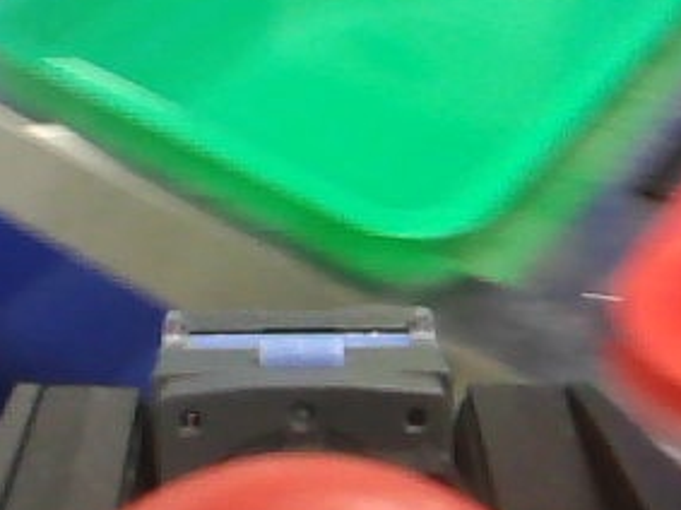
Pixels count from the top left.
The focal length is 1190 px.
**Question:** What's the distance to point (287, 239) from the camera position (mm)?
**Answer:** That's 438 millimeters.

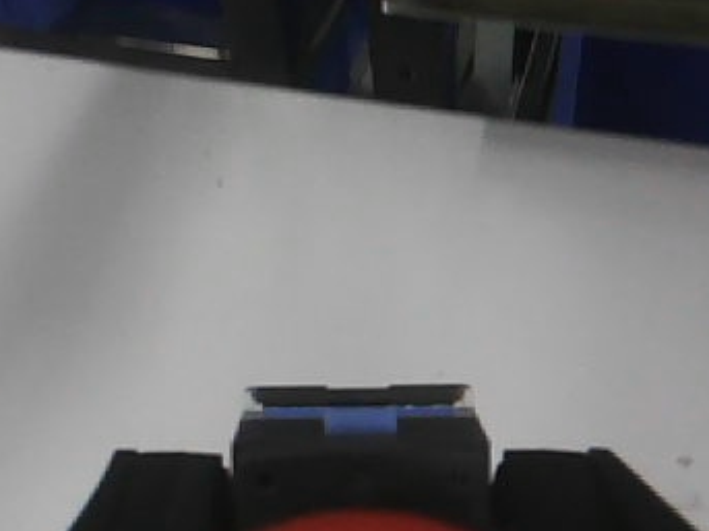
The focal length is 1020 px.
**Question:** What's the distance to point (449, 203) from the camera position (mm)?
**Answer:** That's 502 millimeters.

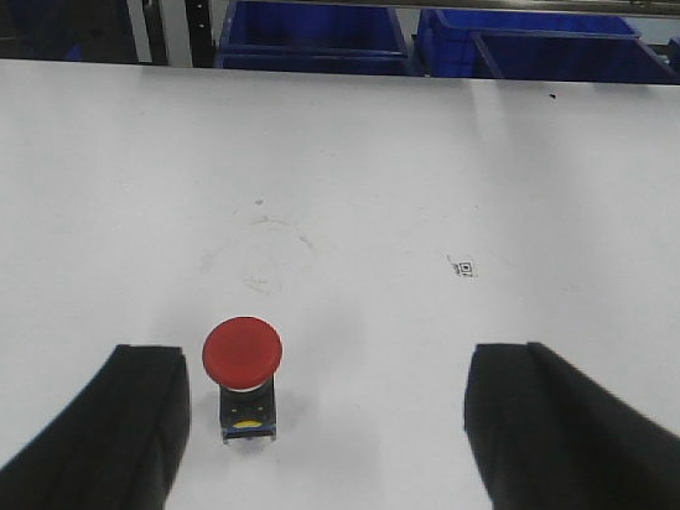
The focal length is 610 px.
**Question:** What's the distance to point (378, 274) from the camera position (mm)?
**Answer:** That's 430 millimeters.

